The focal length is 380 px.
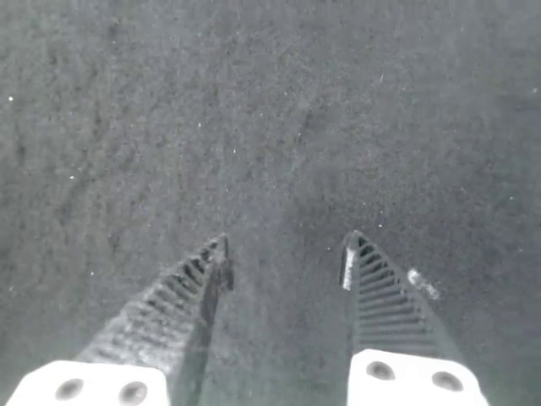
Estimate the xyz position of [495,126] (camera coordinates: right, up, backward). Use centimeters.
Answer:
(9.1, 2.8, -15.2)

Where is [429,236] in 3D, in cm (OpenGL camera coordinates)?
(6.5, -1.5, -15.1)

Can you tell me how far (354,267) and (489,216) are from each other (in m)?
0.069

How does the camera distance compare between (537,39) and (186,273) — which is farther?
(537,39)

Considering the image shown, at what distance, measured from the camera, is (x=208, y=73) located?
0.535ft

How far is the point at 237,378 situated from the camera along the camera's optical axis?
15.3 cm

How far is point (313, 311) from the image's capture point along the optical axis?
0.153 meters

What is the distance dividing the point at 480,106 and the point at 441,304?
79 mm

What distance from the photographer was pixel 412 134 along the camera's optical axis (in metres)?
0.155

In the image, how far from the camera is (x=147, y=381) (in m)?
0.072

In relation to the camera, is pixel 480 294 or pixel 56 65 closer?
pixel 480 294

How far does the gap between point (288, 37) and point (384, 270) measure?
4.06 inches

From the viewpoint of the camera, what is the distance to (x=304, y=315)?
0.153 meters

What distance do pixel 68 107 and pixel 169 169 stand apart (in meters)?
0.053

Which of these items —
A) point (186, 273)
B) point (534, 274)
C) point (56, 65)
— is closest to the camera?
point (186, 273)

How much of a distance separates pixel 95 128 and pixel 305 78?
0.092m

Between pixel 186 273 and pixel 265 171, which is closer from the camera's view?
pixel 186 273

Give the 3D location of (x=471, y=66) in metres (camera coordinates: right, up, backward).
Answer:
(0.083, 0.052, -0.155)

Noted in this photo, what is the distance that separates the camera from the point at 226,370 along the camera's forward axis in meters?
0.154

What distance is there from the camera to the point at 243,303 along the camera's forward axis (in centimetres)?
15.5

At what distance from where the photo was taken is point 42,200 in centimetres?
16.5

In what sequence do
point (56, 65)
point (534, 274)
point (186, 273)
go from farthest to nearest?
point (56, 65), point (534, 274), point (186, 273)

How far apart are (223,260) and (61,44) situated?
127 millimetres
